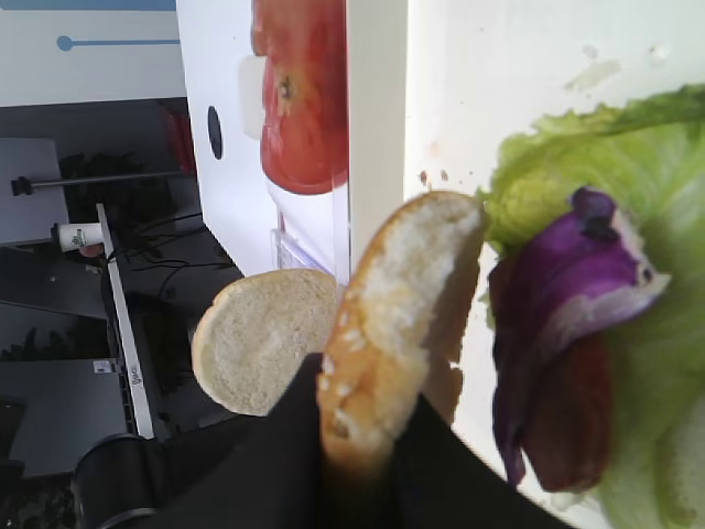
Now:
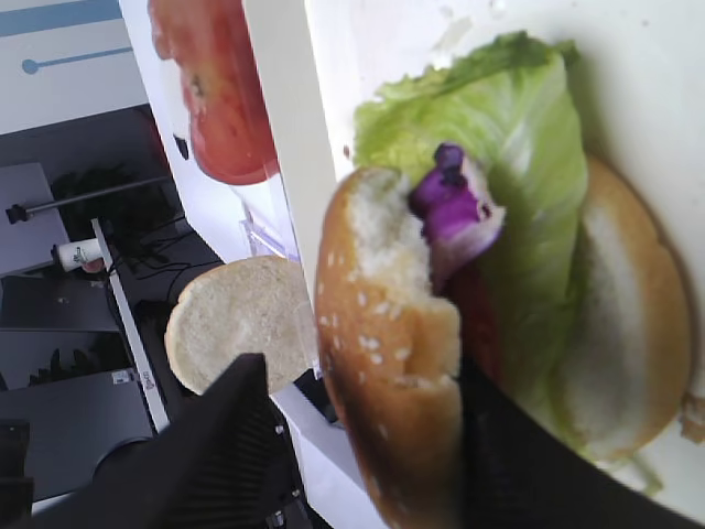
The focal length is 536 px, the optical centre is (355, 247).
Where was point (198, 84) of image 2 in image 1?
[287, 86]
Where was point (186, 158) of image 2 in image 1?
[219, 157]
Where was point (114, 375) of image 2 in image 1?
[95, 363]
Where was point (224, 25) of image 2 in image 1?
[320, 33]
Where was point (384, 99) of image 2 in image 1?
[540, 132]
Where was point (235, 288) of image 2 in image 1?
[273, 297]
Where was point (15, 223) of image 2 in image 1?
[18, 195]
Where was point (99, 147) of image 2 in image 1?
[113, 133]
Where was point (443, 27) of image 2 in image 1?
[581, 67]
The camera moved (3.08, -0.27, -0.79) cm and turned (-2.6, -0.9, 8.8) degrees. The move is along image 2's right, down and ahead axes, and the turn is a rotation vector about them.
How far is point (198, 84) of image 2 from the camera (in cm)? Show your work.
Match in image 1: (287, 86)
Lens distortion: small
With the camera's turn undone = (287, 86) rotated by (2.6, 0.9, -8.8) degrees = (269, 71)
Disparity in x = 269 - 198 = 71 px
Pixels from centre = 269 - 355 = -86 px
Depth = (focal length * move right - pixels from centre * move ahead) / disparity = (536 * 3.08 - (-86) * (-0.79)) / 71 = (1650.88 - 67.94) / 71 = 1582.94 / 71 = 22.3 cm
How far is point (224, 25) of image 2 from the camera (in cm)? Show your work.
Match in image 1: (320, 33)
Lens distortion: small
With the camera's turn undone = (320, 33) rotated by (2.6, 0.9, -8.8) degrees = (293, 12)
Disparity in x = 293 - 224 = 69 px
Pixels from centre = 293 - 355 = -62 px
Depth = (focal length * move right - pixels from centre * move ahead) / disparity = (536 * 3.08 - (-62) * (-0.79)) / 69 = (1650.88 - 48.98) / 69 = 1601.9 / 69 = 23.2 cm
